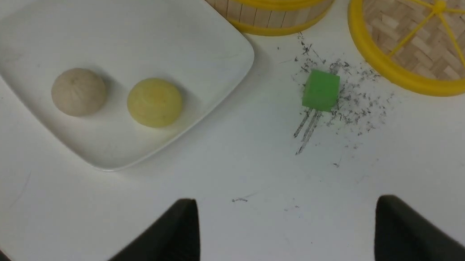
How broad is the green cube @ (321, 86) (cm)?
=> 3.7
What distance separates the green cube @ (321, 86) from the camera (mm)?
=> 447
